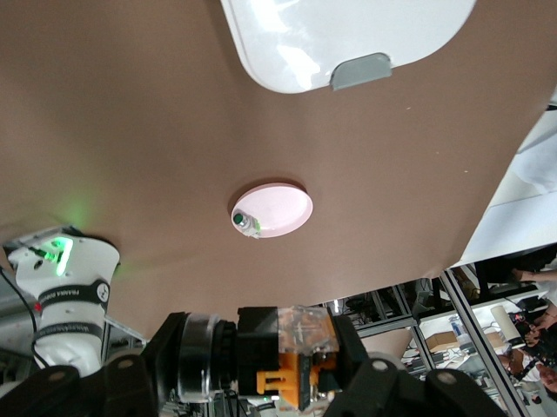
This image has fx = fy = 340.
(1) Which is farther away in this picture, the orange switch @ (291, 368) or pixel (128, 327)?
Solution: Pixel (128, 327).
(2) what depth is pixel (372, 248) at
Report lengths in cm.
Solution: 100.8 centimetres.
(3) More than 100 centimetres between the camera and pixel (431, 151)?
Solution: Nope.
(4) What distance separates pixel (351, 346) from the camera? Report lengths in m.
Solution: 0.126 metres.
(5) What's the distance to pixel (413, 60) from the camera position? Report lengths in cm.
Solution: 35.7 centimetres.
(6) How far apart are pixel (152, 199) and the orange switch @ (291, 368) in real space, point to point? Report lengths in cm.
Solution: 60.9 centimetres.
